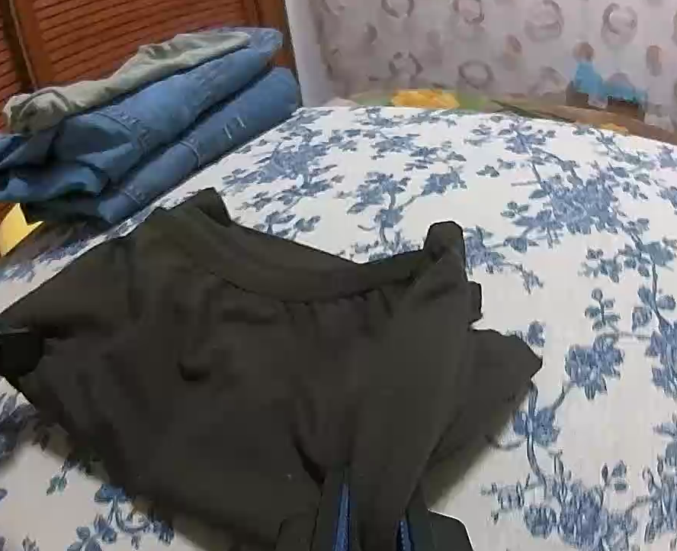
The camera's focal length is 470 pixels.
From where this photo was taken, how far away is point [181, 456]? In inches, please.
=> 5.9 inches
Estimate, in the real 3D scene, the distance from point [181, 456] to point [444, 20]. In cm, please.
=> 215.2 centimetres
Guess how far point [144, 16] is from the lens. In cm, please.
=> 92.0 centimetres
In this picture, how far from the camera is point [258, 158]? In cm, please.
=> 40.3 centimetres
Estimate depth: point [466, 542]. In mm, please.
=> 80 millimetres
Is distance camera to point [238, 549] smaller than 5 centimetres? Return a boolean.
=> False
